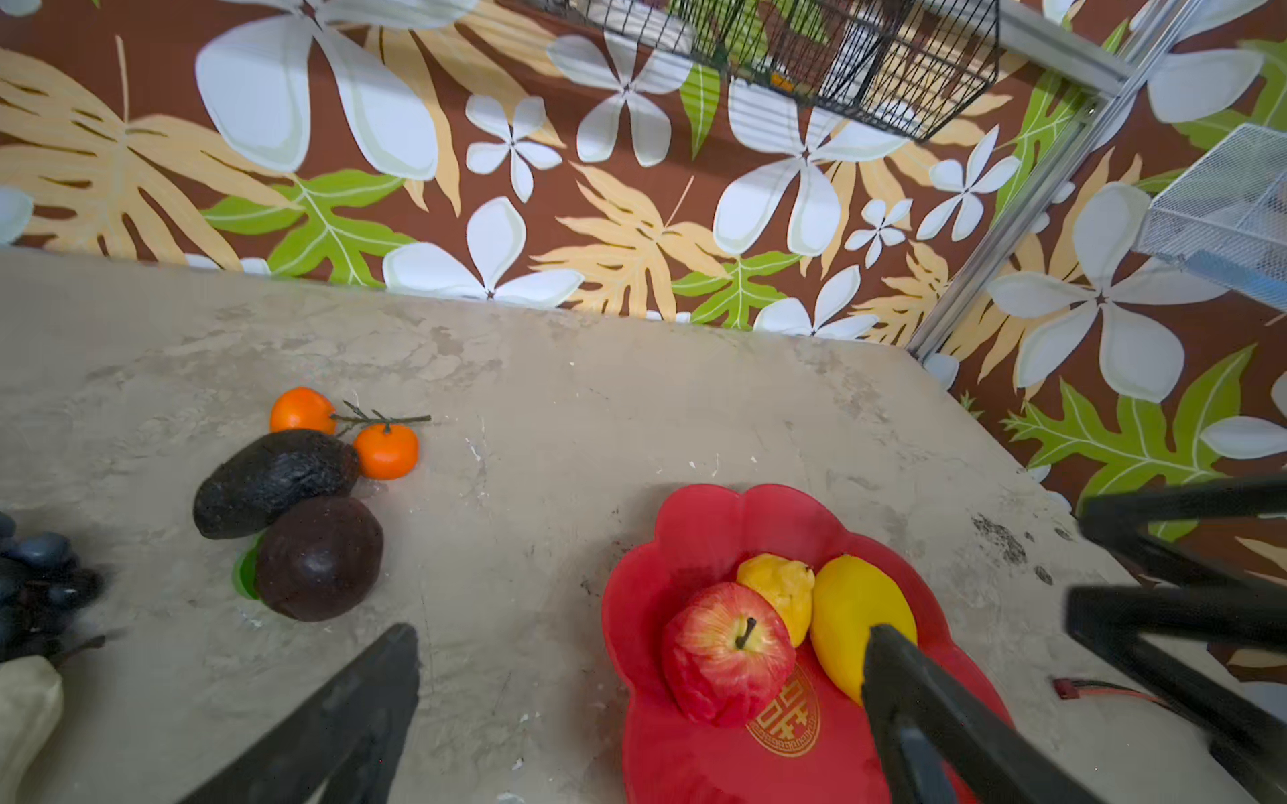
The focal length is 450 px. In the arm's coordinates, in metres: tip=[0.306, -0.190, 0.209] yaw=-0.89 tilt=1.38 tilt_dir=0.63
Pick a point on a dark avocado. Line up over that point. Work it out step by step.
Dark avocado: at (297, 464)
Spot straight below the gripper: below the image
Gap right in the image ~ -0.164 m
Gap up in the image ~ 0.144 m
Image right, in the arm's axes = (cos(yaw), sin(yaw)) = (cos(-0.89), sin(-0.89)) = (0.629, -0.777)
Image up, in the arm's axes = (-sin(yaw), cos(yaw)) = (0.777, 0.629)
Move = gap right * image right + gap up * image up = -0.164 * (0.629, -0.777) + 0.144 * (0.777, 0.629) = (0.009, 0.218) m
Goal = tip + move = (0.306, -0.190) + (0.009, 0.218) = (0.315, 0.028) m
Distance to move = sqrt(0.009**2 + 0.218**2) = 0.218 m
Lined up before the move (within 0.02 m)? 0.218 >= 0.02, so no
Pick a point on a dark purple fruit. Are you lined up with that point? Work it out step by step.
Dark purple fruit: at (324, 543)
Spot straight below the gripper: below the image
Gap right in the image ~ -0.127 m
Gap up in the image ~ 0.100 m
Image right, in the arm's axes = (cos(yaw), sin(yaw)) = (cos(-0.89), sin(-0.89)) = (0.629, -0.777)
Image up, in the arm's axes = (-sin(yaw), cos(yaw)) = (0.777, 0.629)
Move = gap right * image right + gap up * image up = -0.127 * (0.629, -0.777) + 0.100 * (0.777, 0.629) = (-0.002, 0.162) m
Goal = tip + move = (0.306, -0.190) + (-0.002, 0.162) = (0.304, -0.028) m
Distance to move = sqrt((-0.002)**2 + 0.162**2) = 0.162 m
Lined up (within 0.02 m)? 0.162 >= 0.02, so no
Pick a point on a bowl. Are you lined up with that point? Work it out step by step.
Bowl: at (802, 755)
Spot straight below the gripper: below the image
Gap right in the image ~ 0.161 m
Gap up in the image ~ 0.047 m
Image right, in the arm's axes = (cos(yaw), sin(yaw)) = (cos(-0.89), sin(-0.89)) = (0.629, -0.777)
Image up, in the arm's axes = (-sin(yaw), cos(yaw)) = (0.777, 0.629)
Move = gap right * image right + gap up * image up = 0.161 * (0.629, -0.777) + 0.047 * (0.777, 0.629) = (0.138, -0.096) m
Goal = tip + move = (0.306, -0.190) + (0.138, -0.096) = (0.444, -0.286) m
Distance to move = sqrt(0.138**2 + (-0.096)**2) = 0.168 m
Lined up (within 0.02 m)? 0.168 >= 0.02, so no
